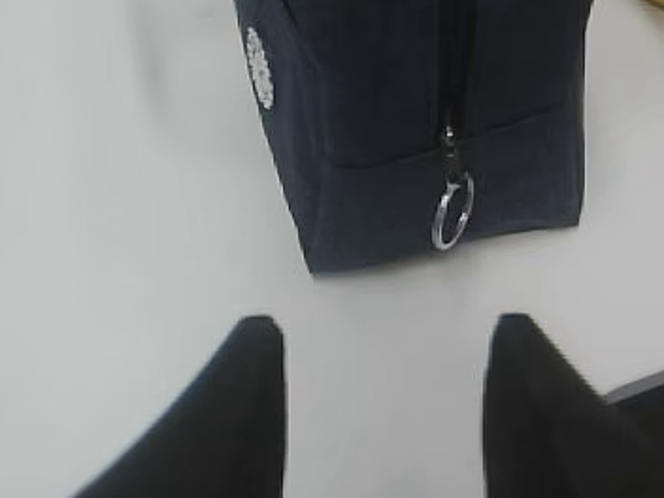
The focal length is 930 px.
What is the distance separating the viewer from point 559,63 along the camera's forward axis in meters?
0.29

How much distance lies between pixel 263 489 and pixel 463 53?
19.1 centimetres

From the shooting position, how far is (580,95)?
0.31 metres

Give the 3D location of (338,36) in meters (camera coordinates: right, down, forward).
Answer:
(0.002, -0.060, 0.259)

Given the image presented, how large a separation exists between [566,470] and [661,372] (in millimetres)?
272

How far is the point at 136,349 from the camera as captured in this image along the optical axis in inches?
13.87

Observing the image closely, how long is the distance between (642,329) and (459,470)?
86 millimetres

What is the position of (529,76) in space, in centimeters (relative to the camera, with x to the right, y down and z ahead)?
(6.3, -5.4, 28.8)

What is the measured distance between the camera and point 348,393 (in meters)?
0.34

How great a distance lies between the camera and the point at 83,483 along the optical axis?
1.077 feet

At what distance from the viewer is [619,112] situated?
0.39 meters

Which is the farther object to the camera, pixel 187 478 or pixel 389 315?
pixel 389 315

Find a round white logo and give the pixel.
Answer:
(259,66)

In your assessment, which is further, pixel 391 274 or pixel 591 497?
pixel 391 274

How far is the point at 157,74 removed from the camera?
16.47 inches

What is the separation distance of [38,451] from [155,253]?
0.269 feet

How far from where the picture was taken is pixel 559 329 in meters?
0.35

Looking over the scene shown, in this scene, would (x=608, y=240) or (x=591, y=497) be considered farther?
(x=608, y=240)
